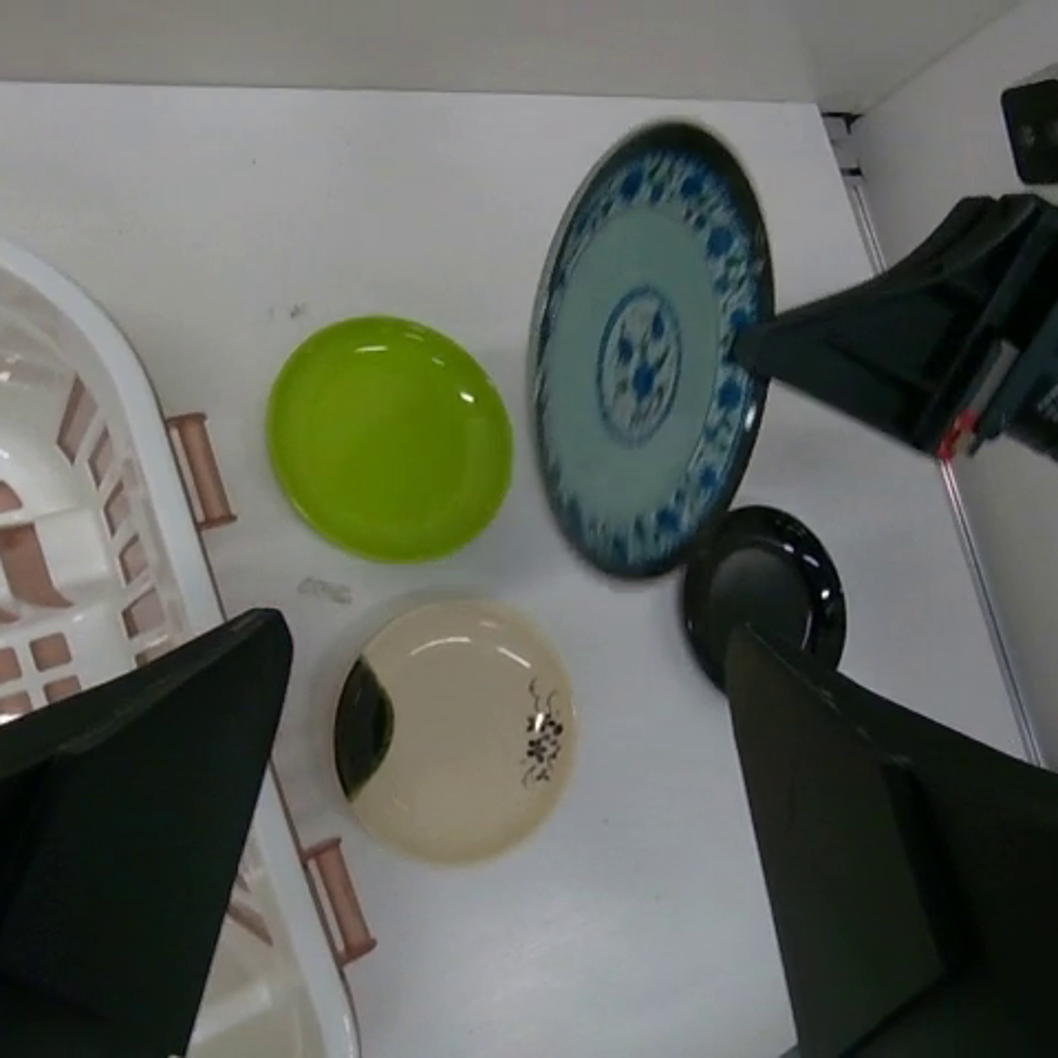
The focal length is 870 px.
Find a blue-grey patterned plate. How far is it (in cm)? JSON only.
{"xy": [649, 408], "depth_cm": 30.6}
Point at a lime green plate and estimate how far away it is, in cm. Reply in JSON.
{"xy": [389, 424], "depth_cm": 52.3}
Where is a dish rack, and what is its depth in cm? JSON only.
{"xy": [20, 556], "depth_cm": 38.2}
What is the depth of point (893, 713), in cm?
9.9
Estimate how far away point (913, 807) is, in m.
0.07
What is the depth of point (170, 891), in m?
0.10
